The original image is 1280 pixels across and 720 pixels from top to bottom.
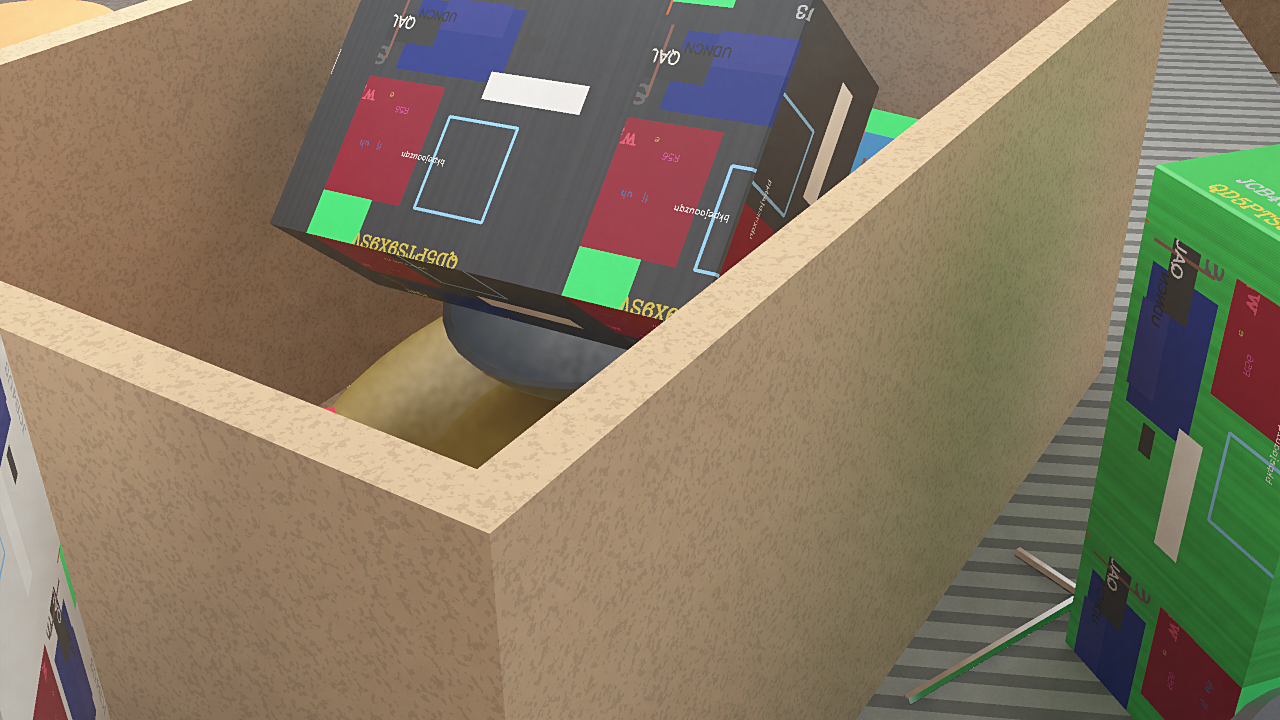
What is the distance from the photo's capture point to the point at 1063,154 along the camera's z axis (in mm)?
432

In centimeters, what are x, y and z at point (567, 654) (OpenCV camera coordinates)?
(-1.3, 5.1, 24.6)

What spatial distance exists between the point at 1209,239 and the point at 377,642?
22.0 cm

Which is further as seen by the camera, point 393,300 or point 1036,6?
point 393,300

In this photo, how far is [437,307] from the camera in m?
0.599

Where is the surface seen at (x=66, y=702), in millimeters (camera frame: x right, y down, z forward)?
(-93, 56, 230)

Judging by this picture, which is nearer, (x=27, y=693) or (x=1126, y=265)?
(x=27, y=693)

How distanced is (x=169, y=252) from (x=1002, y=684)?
0.979 feet

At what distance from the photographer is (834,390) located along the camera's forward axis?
0.321 meters

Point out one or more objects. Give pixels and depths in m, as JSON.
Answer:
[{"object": "box", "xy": [573, 150], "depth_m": 0.397}]

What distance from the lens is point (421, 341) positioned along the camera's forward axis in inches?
20.47

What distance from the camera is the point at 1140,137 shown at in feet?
1.693

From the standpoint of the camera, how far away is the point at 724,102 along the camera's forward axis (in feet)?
1.243

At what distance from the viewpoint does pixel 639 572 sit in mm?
261

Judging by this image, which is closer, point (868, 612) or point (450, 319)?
point (868, 612)

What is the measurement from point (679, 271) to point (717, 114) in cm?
4.5

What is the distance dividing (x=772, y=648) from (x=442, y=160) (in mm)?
176

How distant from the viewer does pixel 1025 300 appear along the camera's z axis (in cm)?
44.2
